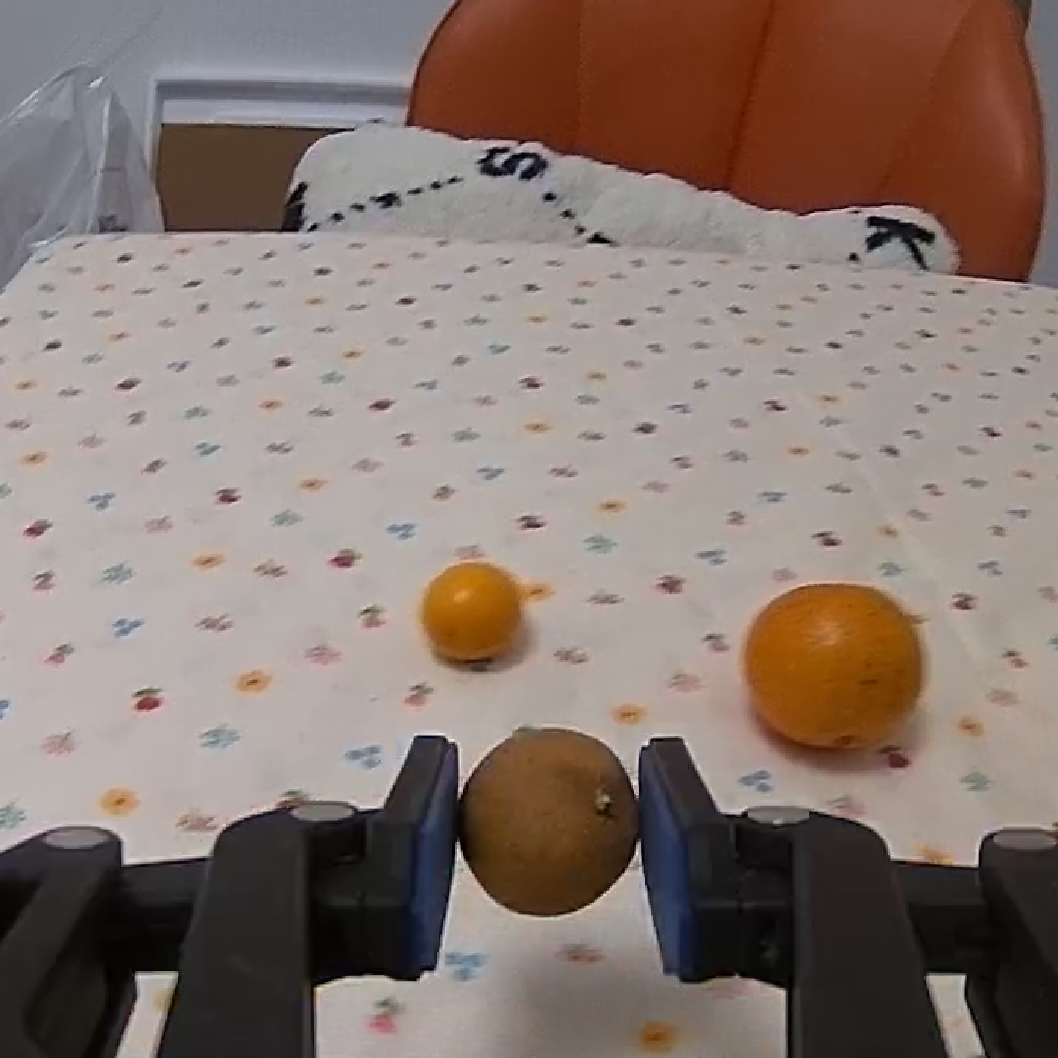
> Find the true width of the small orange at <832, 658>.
4.1 centimetres
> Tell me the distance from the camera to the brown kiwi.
14.0 centimetres
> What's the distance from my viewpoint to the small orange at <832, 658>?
24.3 centimetres
